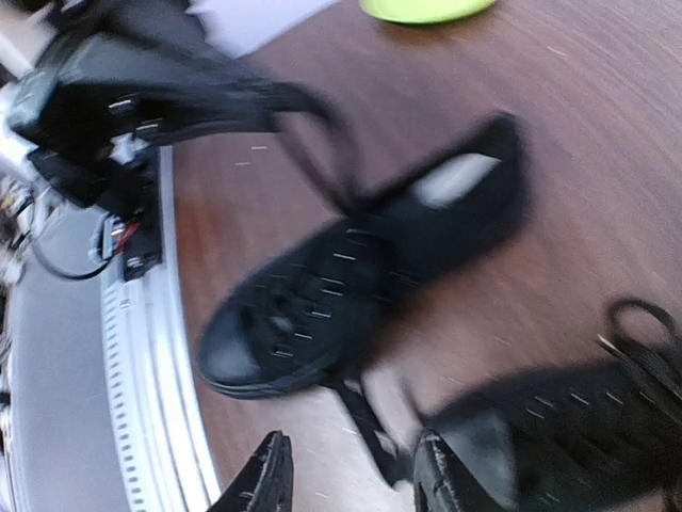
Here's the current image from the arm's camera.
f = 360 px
Input: Determine whether point <161, 211> is positioned at a distance of less than 50cm from the camera. Return a boolean.
Output: True
Input: Determine whether point <43, 223> is positioned at a distance of less than 30cm from the camera. Return a boolean.
Output: False
Input: Determine whether point <510, 37> is positioned at a distance of less than 12cm from the camera. Return a boolean.
Output: False
Input: Determine whether point <540, 284> is positioned at a distance of less than 50cm from the camera. Return a boolean.
Output: True
Input: Determine whether point <654, 273> is positioned at a distance of less than 30cm from the camera. Return a boolean.
Output: True
Input: Determine whether point <399, 267> is positioned at a distance of less than 40cm from the camera. Return a boolean.
Output: True
Input: For this image, determine the depth of point <508, 403>. Measure in centimetres. Round it.
Output: 15
Input: Find the distance between point <654, 273> and point <510, 37>. Measure in centimetres. Round it.
Output: 24
